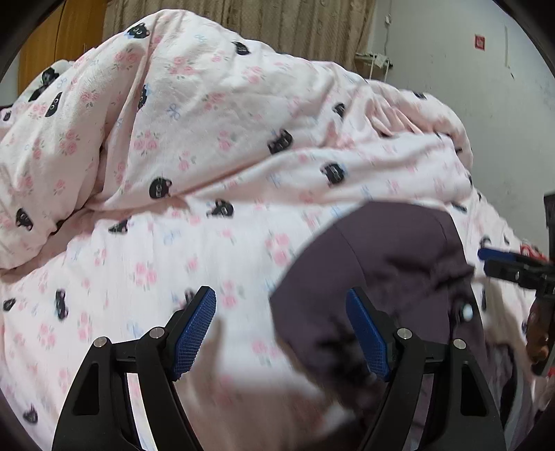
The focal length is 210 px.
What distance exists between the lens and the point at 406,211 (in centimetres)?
17.7

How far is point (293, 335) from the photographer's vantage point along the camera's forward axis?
0.438 feet

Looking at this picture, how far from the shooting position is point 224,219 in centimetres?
20.1

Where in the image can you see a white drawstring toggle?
[467,312]

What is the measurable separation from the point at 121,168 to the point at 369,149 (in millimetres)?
313

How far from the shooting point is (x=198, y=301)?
9.6cm

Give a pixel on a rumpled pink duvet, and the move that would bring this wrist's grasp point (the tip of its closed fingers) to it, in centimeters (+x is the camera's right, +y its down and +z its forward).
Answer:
(208, 138), offset (-7.2, -13.4, 6.5)

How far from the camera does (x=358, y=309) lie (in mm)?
91

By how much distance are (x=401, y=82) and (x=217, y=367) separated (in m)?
2.00

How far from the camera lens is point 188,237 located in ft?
0.59

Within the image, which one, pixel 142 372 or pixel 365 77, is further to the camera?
pixel 365 77

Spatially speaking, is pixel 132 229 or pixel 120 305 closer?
pixel 120 305

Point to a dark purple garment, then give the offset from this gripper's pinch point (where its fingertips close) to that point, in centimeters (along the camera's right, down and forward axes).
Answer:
(381, 264), offset (8.0, -1.2, 1.9)

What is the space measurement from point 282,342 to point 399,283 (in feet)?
0.33

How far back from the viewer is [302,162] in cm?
23.7

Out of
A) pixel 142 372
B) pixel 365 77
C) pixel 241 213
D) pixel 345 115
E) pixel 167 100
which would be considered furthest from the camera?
pixel 365 77

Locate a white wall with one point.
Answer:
(468,69)

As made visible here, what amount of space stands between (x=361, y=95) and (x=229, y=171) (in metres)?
0.28

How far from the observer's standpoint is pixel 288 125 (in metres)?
0.22

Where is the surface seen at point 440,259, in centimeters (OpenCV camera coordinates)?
(15.0, 2.3, 15.4)

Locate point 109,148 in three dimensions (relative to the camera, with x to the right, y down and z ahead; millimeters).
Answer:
(-195, -100, 174)
